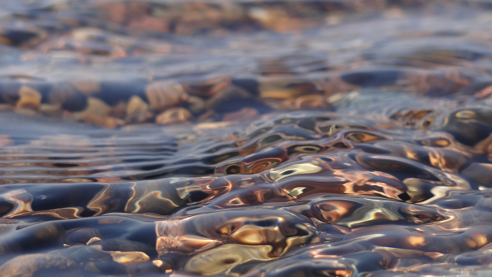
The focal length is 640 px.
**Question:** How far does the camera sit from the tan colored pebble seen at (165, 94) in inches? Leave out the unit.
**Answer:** 26.3

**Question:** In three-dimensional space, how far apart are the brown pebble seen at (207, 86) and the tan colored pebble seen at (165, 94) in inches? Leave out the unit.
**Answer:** 1.9

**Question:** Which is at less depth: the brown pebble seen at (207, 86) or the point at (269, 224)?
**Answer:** point at (269, 224)

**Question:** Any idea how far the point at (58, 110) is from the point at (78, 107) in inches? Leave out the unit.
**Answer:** 0.8

